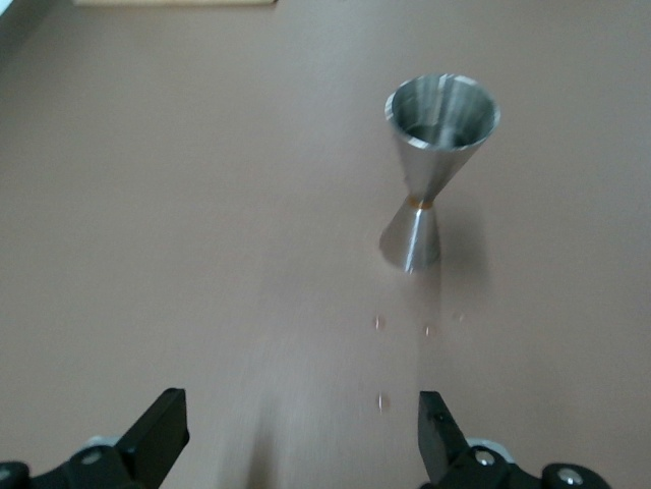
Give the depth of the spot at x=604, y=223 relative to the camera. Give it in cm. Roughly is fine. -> Roughly 27cm.
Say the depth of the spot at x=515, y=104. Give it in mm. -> About 339mm from the camera.
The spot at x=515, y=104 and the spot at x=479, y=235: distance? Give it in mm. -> Just about 146mm.
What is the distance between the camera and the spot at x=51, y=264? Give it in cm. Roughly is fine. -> Close to 27cm.
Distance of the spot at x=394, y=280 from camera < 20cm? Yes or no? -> No
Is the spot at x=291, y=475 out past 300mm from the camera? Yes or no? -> No
